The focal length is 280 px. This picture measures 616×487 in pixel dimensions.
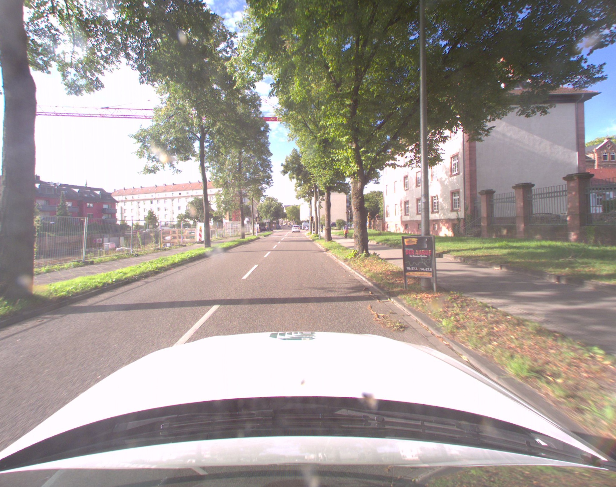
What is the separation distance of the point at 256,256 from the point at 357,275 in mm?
7224

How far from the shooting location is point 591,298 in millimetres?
5505

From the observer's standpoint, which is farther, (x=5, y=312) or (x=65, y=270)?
(x=65, y=270)

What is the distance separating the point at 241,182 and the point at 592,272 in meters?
29.8

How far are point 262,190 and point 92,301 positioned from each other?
107 ft

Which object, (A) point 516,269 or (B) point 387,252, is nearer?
(A) point 516,269

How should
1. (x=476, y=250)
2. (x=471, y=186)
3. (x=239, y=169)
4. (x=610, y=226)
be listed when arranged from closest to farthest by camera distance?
(x=476, y=250), (x=610, y=226), (x=471, y=186), (x=239, y=169)

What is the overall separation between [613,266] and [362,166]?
7847 millimetres

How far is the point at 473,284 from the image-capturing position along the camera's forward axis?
6.84m

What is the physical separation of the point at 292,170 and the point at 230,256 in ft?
75.7

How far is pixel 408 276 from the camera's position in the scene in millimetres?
7765

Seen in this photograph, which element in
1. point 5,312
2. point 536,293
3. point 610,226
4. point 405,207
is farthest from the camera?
point 405,207

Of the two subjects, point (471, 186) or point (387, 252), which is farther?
point (471, 186)

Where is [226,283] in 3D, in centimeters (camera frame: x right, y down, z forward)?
(-225, 108, 761)

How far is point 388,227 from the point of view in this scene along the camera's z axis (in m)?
46.2

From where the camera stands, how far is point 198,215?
77.5 metres

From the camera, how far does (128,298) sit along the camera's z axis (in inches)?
245

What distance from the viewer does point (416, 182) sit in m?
35.0

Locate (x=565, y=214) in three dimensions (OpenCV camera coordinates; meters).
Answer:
(14.41, -1.64, 16.88)

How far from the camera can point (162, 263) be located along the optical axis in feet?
37.1

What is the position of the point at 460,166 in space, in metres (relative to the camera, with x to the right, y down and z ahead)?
(13.51, -6.90, 25.91)

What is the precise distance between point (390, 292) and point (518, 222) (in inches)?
727

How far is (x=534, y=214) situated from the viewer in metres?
21.5
